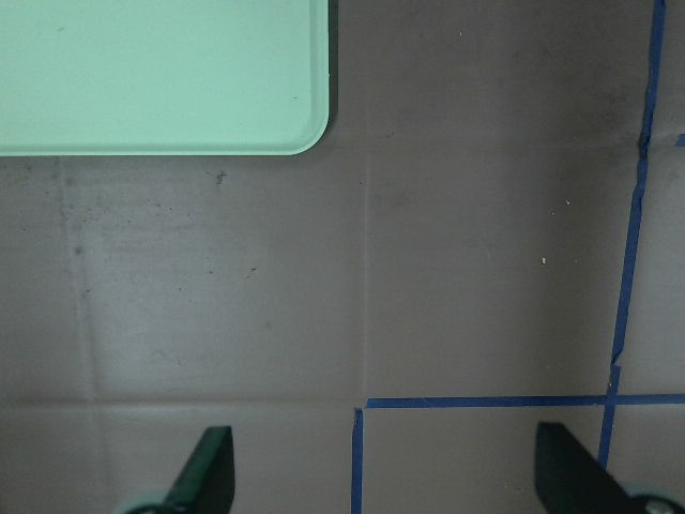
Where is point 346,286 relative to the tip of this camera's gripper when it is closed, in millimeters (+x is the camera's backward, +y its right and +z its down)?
(-266, -10, -34)

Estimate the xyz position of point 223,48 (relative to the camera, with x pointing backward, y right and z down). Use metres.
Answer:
(-0.382, -0.093, -0.162)

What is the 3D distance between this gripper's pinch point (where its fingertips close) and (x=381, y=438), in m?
0.318

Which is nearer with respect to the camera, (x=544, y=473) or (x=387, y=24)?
(x=544, y=473)

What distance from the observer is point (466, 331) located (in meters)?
0.438

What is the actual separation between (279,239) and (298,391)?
0.139 metres

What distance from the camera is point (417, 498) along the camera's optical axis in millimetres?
473

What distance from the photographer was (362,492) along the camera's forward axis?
47.0 cm

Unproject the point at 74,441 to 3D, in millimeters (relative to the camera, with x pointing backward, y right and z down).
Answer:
(-446, -243, 165)

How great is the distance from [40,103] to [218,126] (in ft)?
0.457

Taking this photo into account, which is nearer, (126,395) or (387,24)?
(387,24)

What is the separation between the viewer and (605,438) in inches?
18.25

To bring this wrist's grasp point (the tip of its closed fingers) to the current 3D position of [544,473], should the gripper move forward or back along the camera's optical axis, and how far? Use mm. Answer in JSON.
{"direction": "back", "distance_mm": 21}

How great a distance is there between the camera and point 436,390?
0.449 m

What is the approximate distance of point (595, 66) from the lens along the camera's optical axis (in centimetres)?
39.1

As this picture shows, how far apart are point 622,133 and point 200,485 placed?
1.368 ft

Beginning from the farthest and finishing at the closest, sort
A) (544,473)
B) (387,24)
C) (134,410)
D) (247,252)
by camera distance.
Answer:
(134,410) → (247,252) → (387,24) → (544,473)

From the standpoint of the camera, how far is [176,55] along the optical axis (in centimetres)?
38.2

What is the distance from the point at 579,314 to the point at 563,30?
235mm

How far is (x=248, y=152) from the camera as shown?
39.8 centimetres

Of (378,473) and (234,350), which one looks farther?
(378,473)

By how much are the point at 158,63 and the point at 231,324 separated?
8.60 inches

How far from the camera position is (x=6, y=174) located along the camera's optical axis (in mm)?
398

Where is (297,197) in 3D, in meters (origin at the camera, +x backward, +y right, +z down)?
(-0.409, -0.039, -0.050)

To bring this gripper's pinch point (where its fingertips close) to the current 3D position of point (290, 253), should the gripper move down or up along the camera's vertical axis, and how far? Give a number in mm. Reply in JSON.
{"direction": "up", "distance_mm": 62}

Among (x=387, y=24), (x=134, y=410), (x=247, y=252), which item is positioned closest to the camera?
(x=387, y=24)

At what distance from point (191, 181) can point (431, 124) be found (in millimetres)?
200
